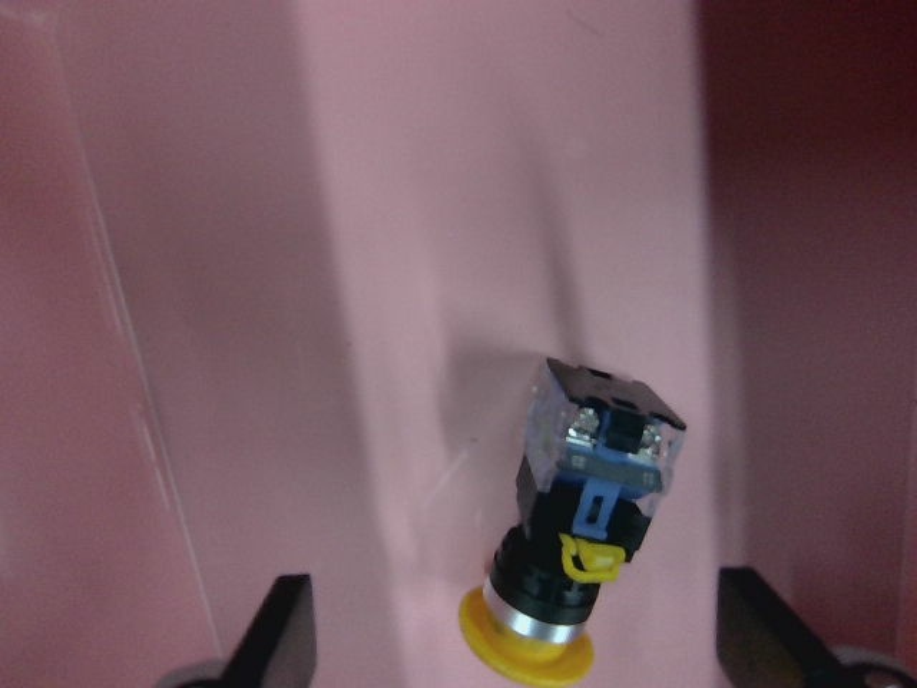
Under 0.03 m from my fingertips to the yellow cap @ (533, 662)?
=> Yep
